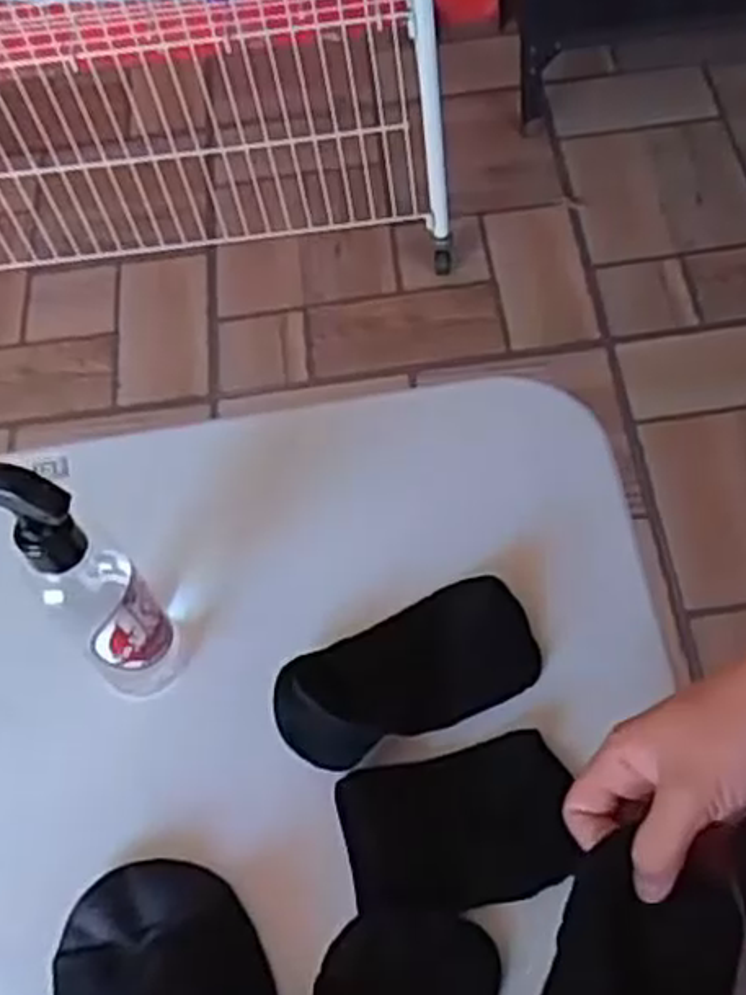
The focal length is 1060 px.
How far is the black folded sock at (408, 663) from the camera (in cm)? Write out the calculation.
Edge pixels: (282, 737), (529, 618)
True size: about 14.6 cm
Size in the image = sqrt((529 - 282)^2 + (737 - 618)^2) = 274 px
Distance from the camera = focal length * true size / size in the image = 1060 * 14.6 / 274 = 56.5 cm
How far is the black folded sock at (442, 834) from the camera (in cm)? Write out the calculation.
Edge pixels: (341, 832), (571, 777)
True size: about 11.8 cm
Size in the image = sqrt((571 - 341)^2 + (832 - 777)^2) = 236 px
Distance from the camera = focal length * true size / size in the image = 1060 * 11.8 / 236 = 53.0 cm
